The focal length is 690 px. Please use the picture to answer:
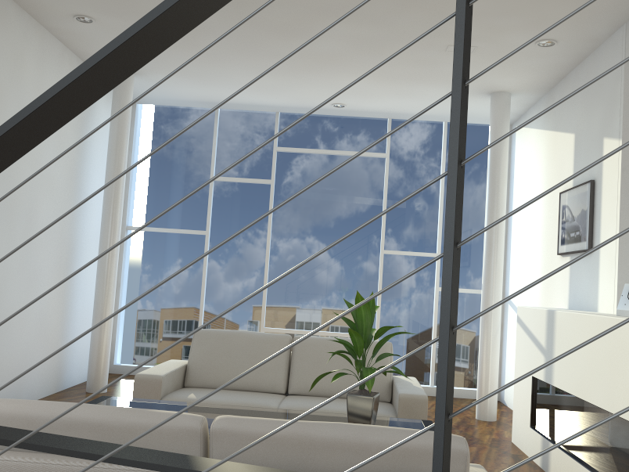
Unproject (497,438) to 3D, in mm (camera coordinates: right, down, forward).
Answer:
(1159, 1279, 4388)

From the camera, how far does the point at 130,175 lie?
6.19 metres

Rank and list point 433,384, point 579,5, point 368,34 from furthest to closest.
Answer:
point 433,384
point 368,34
point 579,5

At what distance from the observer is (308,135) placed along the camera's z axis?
245 inches

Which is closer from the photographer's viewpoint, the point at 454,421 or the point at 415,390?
the point at 415,390

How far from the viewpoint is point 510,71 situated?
15.3 ft

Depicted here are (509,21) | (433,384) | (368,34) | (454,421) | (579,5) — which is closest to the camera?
(579,5)

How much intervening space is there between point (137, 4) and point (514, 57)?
2.32 metres

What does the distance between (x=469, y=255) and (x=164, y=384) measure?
10.5ft

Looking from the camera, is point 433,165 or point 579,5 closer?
point 579,5

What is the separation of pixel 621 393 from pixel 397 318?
3.38m

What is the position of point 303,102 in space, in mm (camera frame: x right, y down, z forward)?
(-89, -1122, 5806)

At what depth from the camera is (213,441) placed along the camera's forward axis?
1682 millimetres

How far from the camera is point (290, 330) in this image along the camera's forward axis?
6077mm

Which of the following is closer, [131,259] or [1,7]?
[1,7]

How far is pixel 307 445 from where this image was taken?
5.46 feet

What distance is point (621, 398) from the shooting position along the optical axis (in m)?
2.75

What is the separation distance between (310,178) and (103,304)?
2127mm

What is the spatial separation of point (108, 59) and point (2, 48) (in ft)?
12.2

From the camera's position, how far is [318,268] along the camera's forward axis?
20.1 ft

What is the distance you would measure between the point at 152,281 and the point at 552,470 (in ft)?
12.6

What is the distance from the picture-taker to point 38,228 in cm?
452

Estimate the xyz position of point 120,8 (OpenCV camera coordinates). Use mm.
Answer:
(-1115, -1312, 3988)
